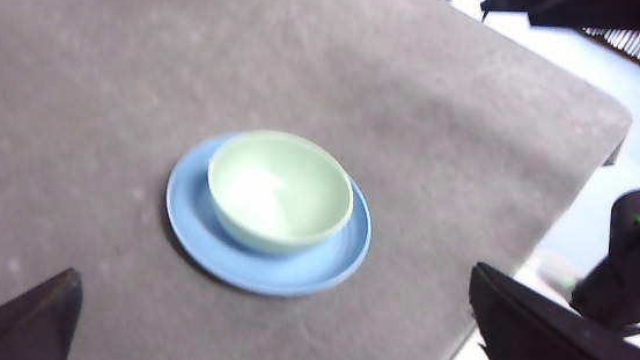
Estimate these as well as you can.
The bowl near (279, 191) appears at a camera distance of 21.4 inches.
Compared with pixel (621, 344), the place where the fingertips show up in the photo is higher.
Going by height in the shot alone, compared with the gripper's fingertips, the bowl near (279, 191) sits higher.
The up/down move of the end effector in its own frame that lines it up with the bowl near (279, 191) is 6.1 inches down.
